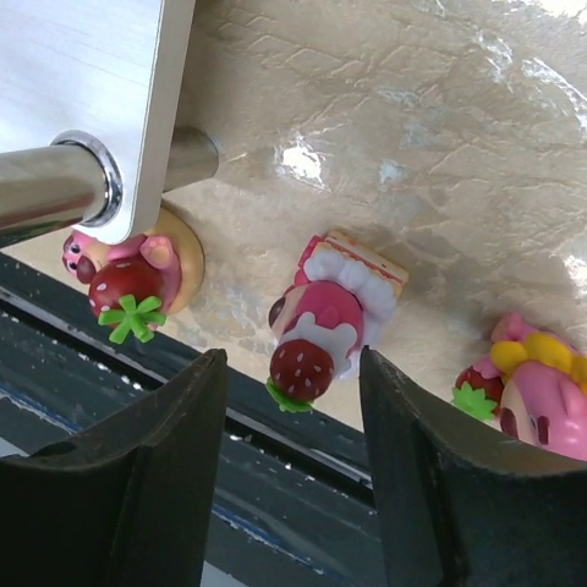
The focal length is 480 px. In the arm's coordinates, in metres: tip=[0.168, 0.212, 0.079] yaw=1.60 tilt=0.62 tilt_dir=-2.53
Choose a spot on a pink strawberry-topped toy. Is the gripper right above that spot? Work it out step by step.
Pink strawberry-topped toy: pixel (339, 302)
Going straight down, the gripper lands at: (297, 352)
Gap right in the image ≈ 0.007 m
Gap up in the image ≈ 0.009 m
Image right, in the arm's axes = (cos(yaw), sin(yaw)) = (cos(1.60), sin(1.60)) = (-0.029, 1.000)
Image up, in the arm's axes = (-sin(yaw), cos(yaw)) = (-1.000, -0.029)
Move = gap right × image right + gap up × image up = 0.007 × (-0.029, 1.000) + 0.009 × (-1.000, -0.029) = (-0.009, 0.007) m
New position = tip + move = (0.168, 0.212) + (-0.009, 0.007) = (0.159, 0.219) m
Length of the move = √((-0.009)² + 0.007²) = 0.011 m
Lined up (within 0.02 m)? 0.011 < 0.02, so yes
